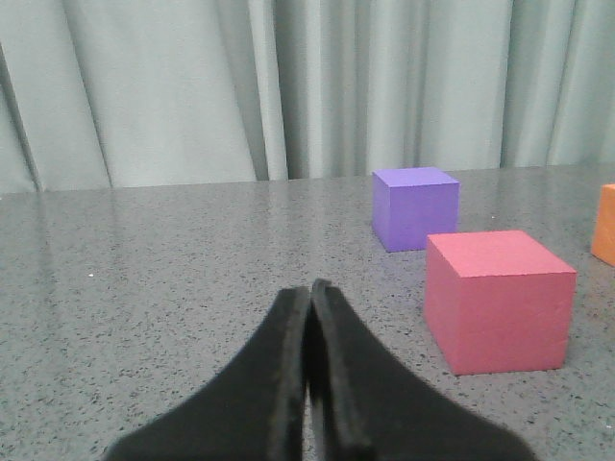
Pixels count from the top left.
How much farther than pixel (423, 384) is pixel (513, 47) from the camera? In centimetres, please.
57.9
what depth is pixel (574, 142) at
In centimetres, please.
69.1
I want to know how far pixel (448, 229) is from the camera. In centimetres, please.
41.2
